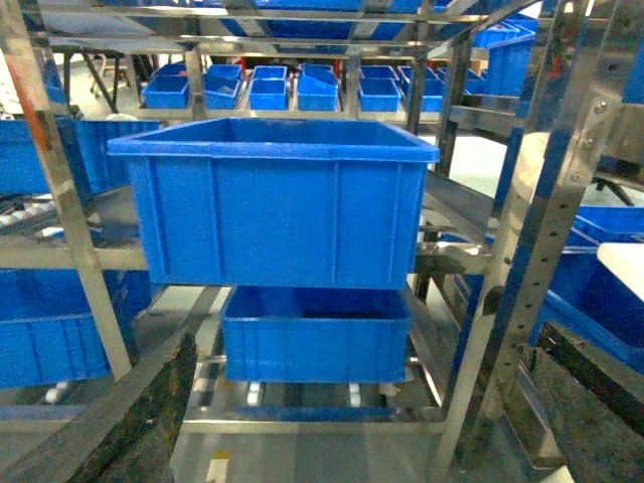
gripper to the crate at (x=277, y=207): go left or go right?
=> left
